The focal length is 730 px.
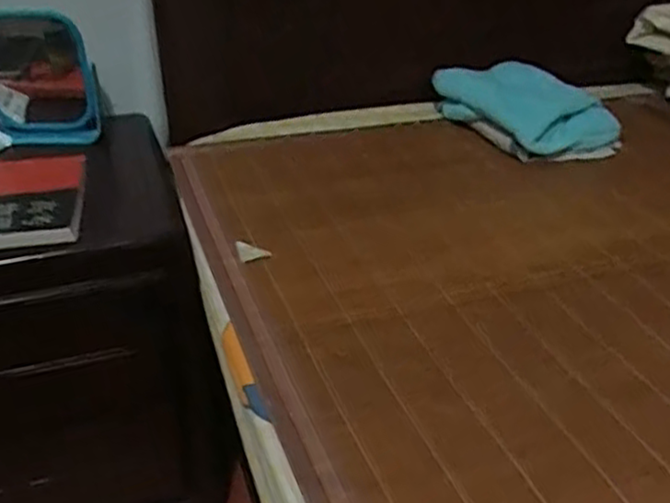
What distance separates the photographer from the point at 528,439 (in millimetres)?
545

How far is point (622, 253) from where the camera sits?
75.5 cm

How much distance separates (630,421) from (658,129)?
25.12 inches

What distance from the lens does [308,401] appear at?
22.49 inches

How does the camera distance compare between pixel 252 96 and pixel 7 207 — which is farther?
pixel 252 96

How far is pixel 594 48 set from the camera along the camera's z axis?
1.273 m

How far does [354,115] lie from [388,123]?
0.051 m

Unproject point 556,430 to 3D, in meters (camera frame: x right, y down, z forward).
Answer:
(0.166, 0.135, 0.552)

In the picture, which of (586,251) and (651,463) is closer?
(651,463)

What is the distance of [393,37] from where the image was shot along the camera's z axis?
1123 mm

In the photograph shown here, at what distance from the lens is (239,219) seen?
81.6 centimetres

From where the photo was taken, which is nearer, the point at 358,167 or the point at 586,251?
the point at 586,251

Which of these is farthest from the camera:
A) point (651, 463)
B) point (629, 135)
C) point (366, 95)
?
point (366, 95)

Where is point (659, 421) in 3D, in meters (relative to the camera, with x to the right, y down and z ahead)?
(0.251, 0.131, 0.569)

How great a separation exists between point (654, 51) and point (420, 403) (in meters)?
0.823

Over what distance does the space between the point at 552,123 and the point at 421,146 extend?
0.578ft

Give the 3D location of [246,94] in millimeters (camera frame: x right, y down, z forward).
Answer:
(-130, -230, 1071)

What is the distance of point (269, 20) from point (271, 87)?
16.1cm

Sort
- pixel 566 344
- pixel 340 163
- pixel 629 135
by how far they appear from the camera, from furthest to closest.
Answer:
pixel 629 135
pixel 340 163
pixel 566 344

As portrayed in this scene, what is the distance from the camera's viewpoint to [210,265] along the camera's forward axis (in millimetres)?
735

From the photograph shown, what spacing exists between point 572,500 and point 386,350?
0.199 m

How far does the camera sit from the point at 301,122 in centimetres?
104.6

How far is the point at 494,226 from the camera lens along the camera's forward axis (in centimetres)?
83.7
